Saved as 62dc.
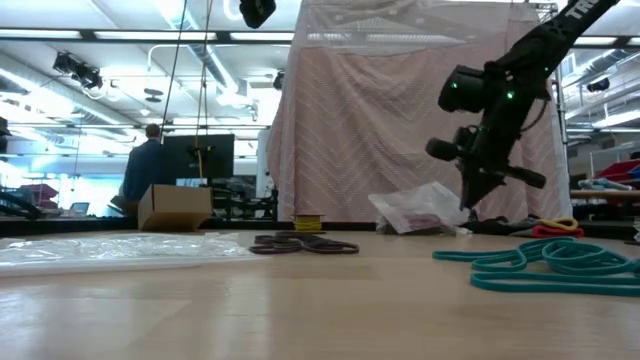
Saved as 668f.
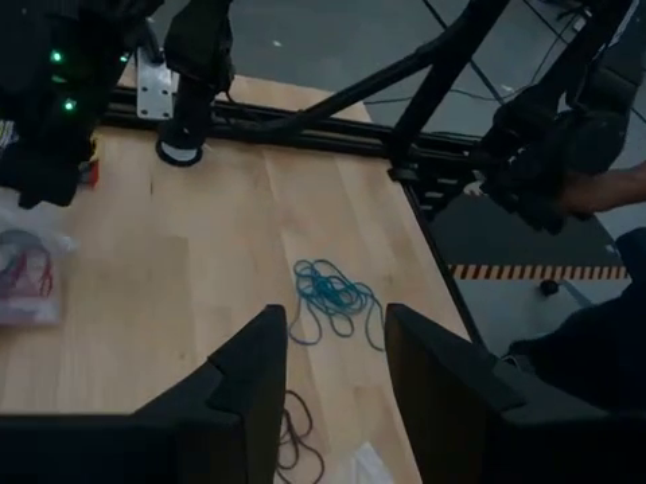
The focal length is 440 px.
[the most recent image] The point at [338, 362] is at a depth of 0.5 metres.
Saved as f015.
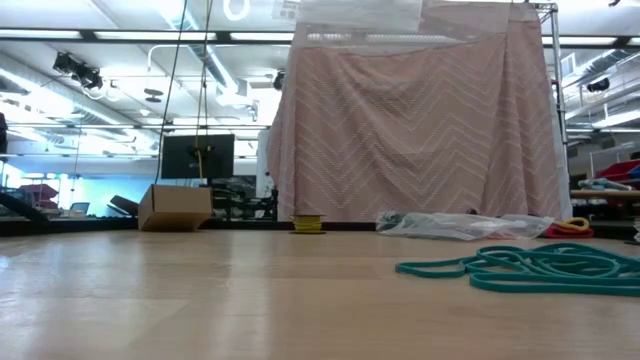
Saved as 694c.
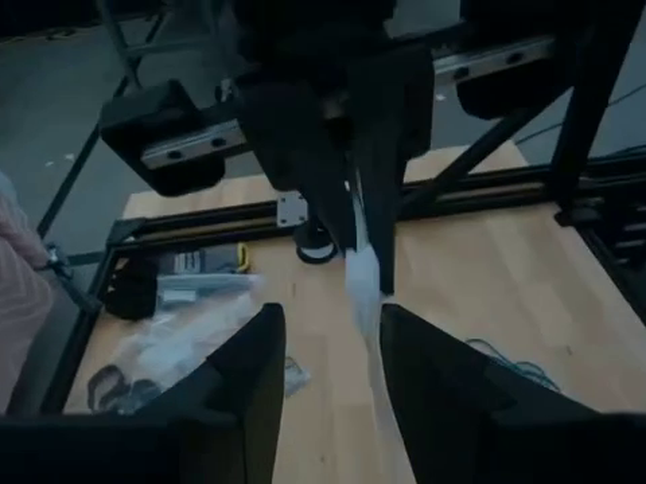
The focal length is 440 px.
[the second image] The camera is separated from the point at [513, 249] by 1.9 metres.
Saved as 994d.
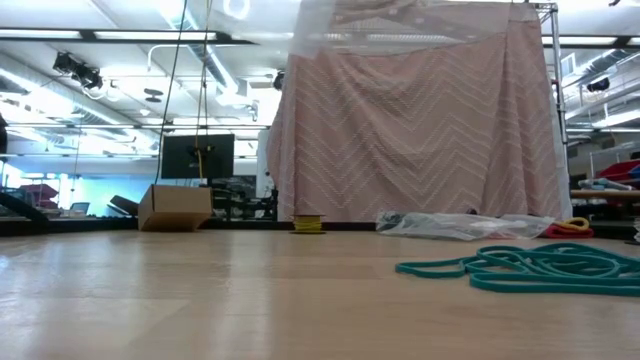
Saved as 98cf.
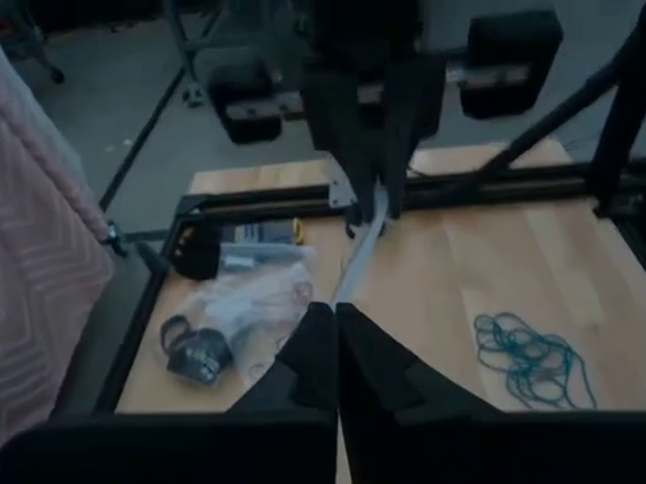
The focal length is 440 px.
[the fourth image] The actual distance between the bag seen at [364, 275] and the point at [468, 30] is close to 0.1 metres.
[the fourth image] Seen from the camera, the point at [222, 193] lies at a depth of 0.8 metres.
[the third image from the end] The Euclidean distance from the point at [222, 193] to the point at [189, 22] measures 2.7 metres.
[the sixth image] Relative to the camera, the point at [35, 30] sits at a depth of 4.0 metres.
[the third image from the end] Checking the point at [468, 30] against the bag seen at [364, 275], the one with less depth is the bag seen at [364, 275].
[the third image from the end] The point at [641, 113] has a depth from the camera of 2.2 metres.
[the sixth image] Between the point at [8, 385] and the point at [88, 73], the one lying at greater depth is the point at [88, 73].
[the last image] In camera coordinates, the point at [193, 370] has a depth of 0.6 metres.
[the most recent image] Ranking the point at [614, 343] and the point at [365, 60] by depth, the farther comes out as the point at [614, 343].
